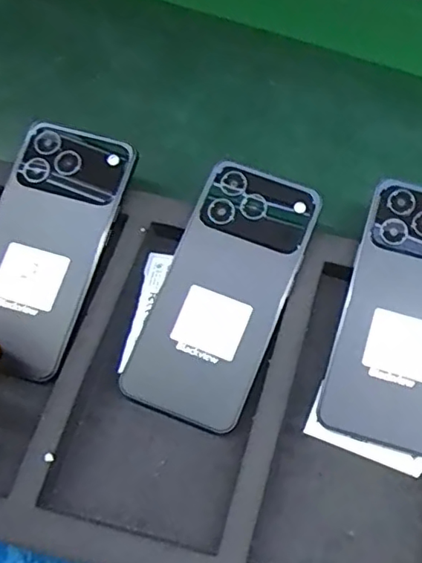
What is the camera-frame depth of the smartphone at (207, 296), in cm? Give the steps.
Edge pixels: (269, 175), (172, 416)
True size parallel to the image plane ≈ 16.3 cm
Apparent size = √((269 - 172)² + (416 - 175)²) = 260 px
Focal length ≈ 560 px
Distance from the camera = focal length × true size / apparent size = 560 × 16.3 / 260 = 35.1 cm
